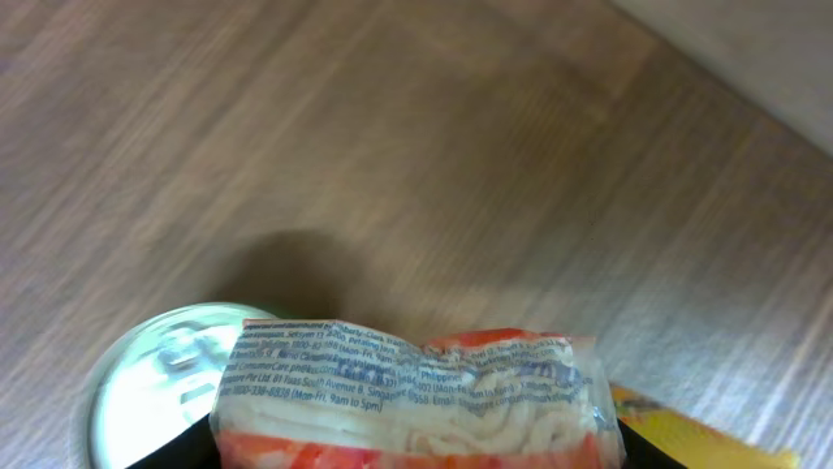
Q: how far is the packet at (x=342, y=397) away from the gripper tips
In centimetres, please.
A: 3.5
